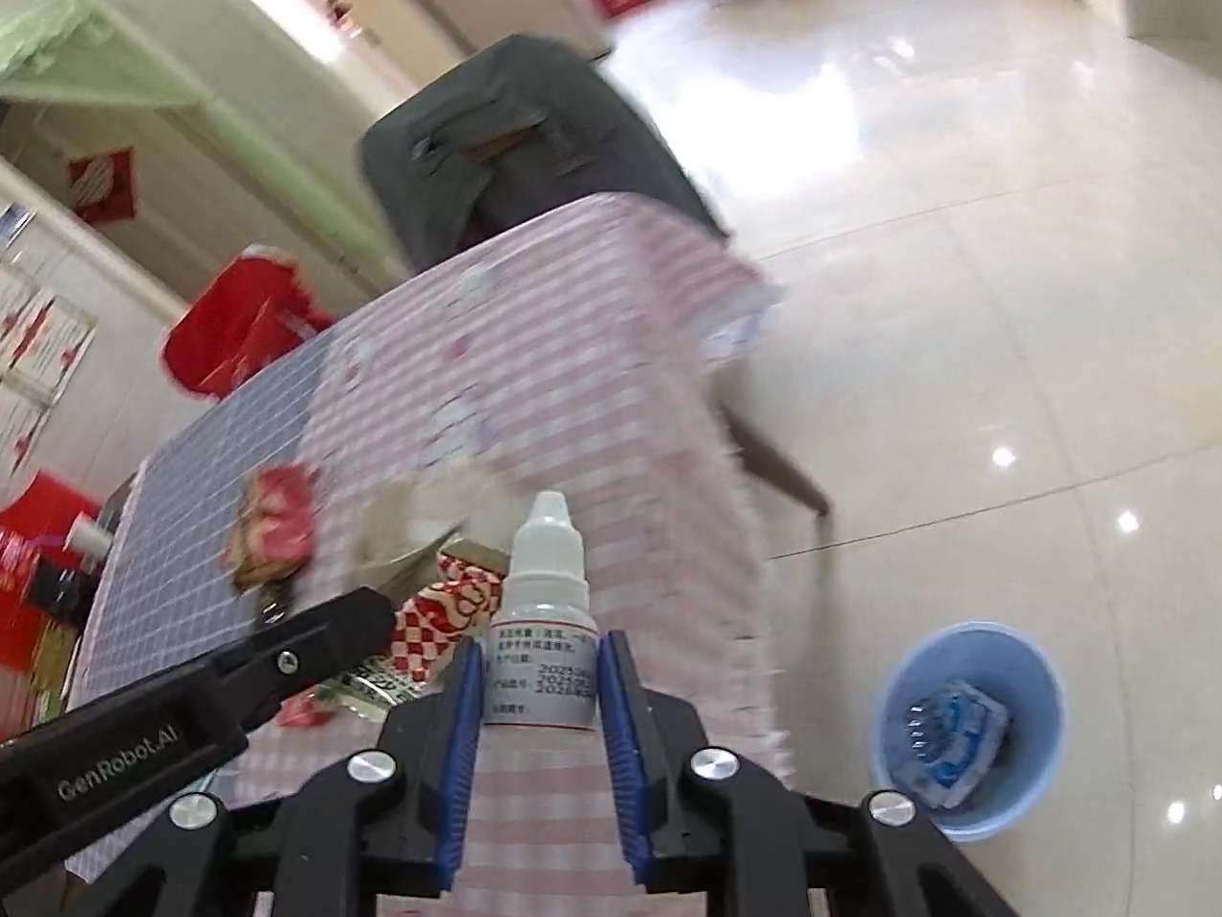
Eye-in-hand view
**please estimate depth for the small white dropper bottle seen at x=547, y=620
No need to be exact. Reply in plain English.**
Somewhere near 121 millimeters.

**Would you mind estimating how wide the small white dropper bottle seen at x=547, y=620 is? No need to be exact. Reply in plain English.**
About 19 millimeters across.

**Which would the camera see as farther away: the grey jacket seen at x=519, y=141 or the blue trash bin seen at x=971, y=731? Reply in plain English.**
The grey jacket is deeper.

